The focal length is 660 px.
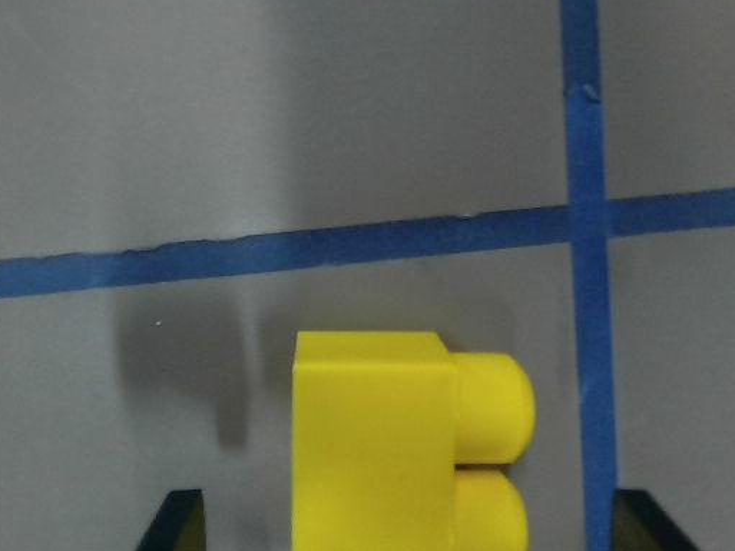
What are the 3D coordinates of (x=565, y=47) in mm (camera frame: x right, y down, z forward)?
(52, -60, 173)

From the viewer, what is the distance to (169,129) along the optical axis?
0.559 feet

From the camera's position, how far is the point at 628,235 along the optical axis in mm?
182

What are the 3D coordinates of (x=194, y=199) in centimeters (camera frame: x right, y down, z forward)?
(-4.5, -2.0, 17.3)

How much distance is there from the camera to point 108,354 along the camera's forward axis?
0.18 metres

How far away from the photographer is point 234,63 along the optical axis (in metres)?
0.17

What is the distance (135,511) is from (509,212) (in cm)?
13.2

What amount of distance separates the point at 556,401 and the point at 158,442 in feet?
0.36

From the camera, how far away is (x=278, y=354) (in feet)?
0.59

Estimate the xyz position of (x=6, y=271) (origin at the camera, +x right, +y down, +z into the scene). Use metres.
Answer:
(-0.094, -0.001, 0.173)

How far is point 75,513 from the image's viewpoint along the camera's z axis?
0.18 m

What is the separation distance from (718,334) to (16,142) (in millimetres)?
196

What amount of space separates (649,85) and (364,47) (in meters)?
0.08

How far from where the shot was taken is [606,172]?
0.18m

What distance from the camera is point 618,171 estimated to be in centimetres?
17.9

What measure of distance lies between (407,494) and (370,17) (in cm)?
11.9

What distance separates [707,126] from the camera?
0.586 feet

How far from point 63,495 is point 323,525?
0.08 meters
